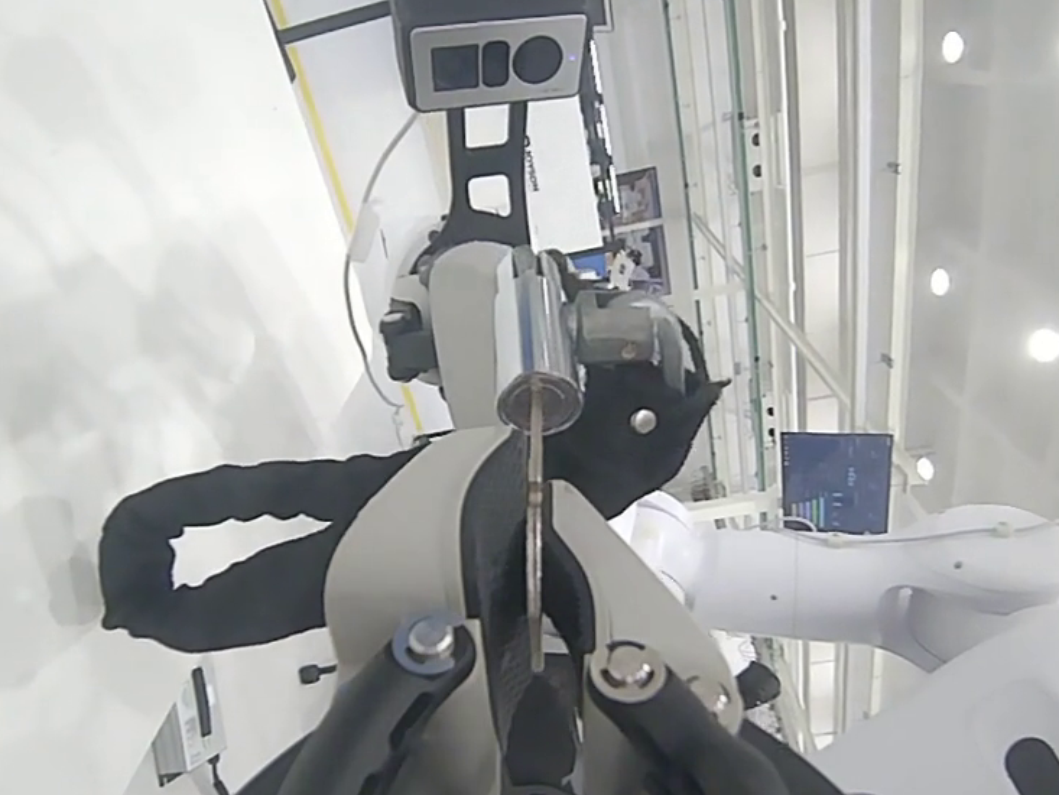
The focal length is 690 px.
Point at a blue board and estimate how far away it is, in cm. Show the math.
Pixel: (838, 476)
Endpoints: (782, 483), (890, 483)
Span in the image = 890 − 782 = 108 px
Actual span ≈ 56.3 cm
Distance from the camera = focal length × actual span ÷ span in the image = 690 × 56.3 ÷ 108 = 359.7 cm
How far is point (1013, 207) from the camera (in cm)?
380.7
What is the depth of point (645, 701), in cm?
8.3
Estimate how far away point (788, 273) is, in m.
4.99
